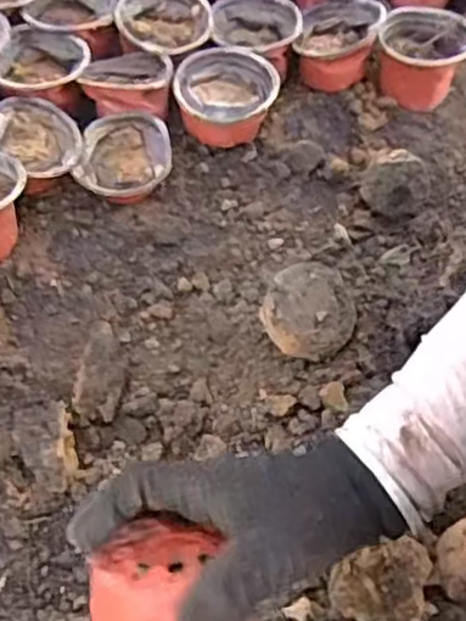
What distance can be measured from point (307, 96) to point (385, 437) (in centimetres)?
53.5

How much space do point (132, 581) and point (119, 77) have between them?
56.3 centimetres

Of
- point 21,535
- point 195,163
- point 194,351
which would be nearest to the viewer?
point 21,535

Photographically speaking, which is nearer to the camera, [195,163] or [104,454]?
[104,454]

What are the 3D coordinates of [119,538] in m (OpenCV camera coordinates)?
(-0.058, 0.115, 0.380)

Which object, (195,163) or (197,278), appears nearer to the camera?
(197,278)

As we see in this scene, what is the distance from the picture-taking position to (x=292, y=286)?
1.938 feet

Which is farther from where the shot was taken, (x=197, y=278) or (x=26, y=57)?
(x=26, y=57)

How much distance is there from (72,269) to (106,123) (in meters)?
0.155

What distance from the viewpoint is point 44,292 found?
0.645 meters

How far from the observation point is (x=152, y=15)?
0.809m

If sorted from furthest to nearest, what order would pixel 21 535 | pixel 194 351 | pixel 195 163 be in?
1. pixel 195 163
2. pixel 194 351
3. pixel 21 535

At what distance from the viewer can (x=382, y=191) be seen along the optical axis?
710 mm

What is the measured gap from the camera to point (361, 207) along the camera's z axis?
0.734 meters

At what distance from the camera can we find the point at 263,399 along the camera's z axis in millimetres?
573

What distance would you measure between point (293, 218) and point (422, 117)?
0.693 ft

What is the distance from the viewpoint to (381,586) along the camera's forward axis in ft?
1.553

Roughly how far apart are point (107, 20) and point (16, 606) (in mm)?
561

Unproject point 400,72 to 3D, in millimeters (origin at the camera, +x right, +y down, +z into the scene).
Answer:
(181, -259, 832)

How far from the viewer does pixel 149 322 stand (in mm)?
637

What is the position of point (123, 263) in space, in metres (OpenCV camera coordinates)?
(-0.098, -0.042, 0.669)

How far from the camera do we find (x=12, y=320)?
0.623 meters

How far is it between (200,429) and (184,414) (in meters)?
0.016
